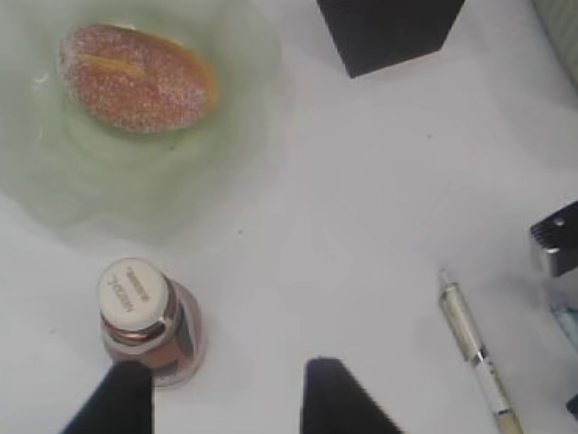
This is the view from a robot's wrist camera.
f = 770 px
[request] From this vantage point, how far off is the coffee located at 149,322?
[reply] 0.345 m
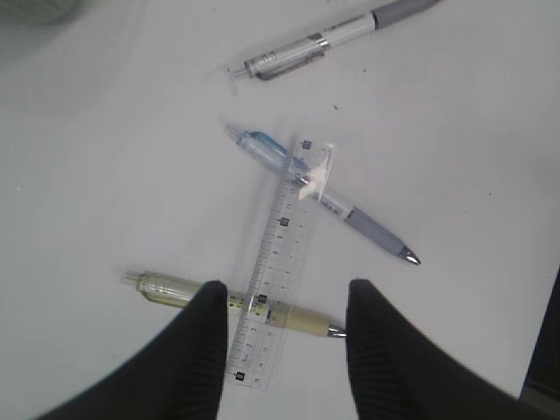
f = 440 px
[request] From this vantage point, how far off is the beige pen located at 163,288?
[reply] 0.275 m
